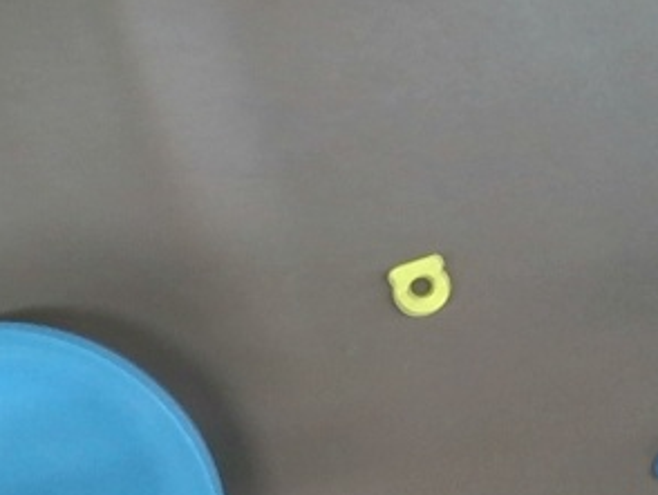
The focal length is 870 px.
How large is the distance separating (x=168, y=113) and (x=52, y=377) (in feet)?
0.429

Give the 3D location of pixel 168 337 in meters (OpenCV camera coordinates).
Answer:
(-0.074, 0.041, 0.395)

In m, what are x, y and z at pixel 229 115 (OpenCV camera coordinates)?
(-0.044, -0.058, 0.383)

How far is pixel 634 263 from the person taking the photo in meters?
0.401

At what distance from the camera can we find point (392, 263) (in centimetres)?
39.6

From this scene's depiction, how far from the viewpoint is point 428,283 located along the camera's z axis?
0.398 metres

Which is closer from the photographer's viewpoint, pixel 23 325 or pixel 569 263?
pixel 23 325

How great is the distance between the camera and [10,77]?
37.6cm

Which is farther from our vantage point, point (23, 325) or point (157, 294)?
point (157, 294)

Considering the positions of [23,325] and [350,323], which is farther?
[350,323]

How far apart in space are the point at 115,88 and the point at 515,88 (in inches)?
6.92

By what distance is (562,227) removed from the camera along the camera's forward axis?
39.7 centimetres

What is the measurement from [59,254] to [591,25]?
0.842ft

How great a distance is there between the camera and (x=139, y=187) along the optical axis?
386mm

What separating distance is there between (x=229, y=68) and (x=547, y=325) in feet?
0.608

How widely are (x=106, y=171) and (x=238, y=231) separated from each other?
0.064 meters

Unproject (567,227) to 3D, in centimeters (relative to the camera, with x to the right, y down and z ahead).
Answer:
(10.8, -0.9, 39.7)

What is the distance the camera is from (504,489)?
412 millimetres

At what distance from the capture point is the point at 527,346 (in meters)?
0.403

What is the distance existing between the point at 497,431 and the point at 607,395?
0.054 metres

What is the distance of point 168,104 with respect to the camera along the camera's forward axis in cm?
38.1
